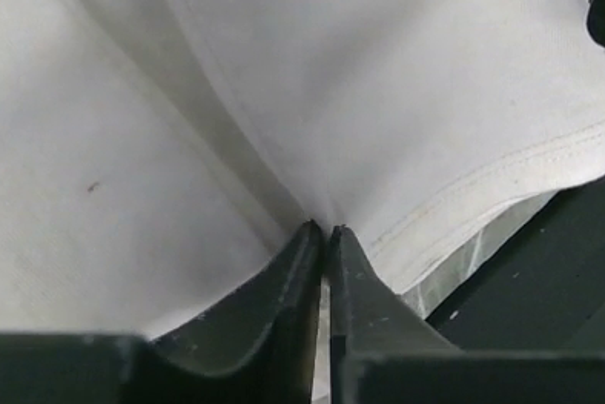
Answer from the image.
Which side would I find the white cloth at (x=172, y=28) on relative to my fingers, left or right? Left
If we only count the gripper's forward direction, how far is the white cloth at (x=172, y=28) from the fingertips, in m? About 0.014 metres
